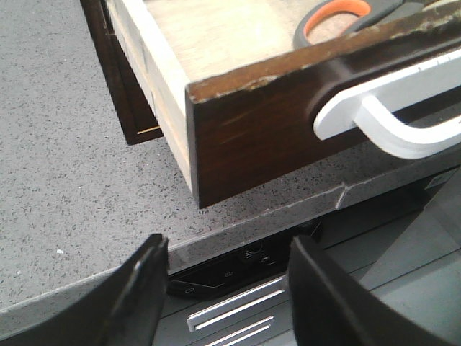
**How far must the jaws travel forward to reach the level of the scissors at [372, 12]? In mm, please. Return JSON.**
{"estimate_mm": 161}

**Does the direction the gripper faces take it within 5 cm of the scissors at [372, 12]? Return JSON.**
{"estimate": false}

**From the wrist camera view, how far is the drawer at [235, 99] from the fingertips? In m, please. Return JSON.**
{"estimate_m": 0.056}

